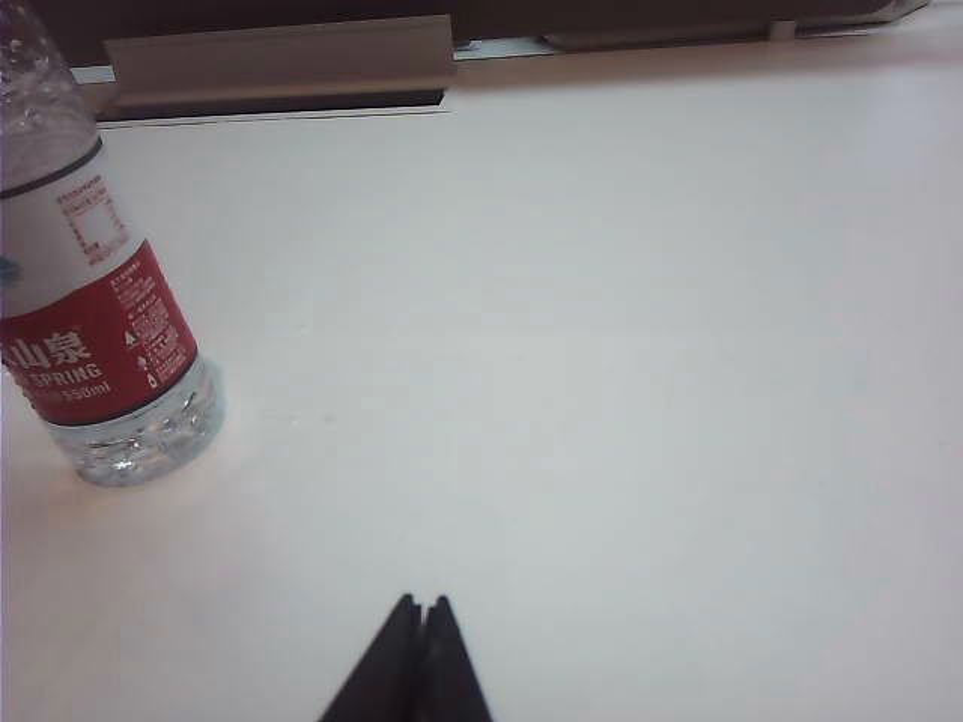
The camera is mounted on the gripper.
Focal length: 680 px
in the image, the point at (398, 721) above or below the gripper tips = below
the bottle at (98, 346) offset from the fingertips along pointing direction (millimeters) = 146
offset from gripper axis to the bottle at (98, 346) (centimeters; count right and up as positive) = -13, -4
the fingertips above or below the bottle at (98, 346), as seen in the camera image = below
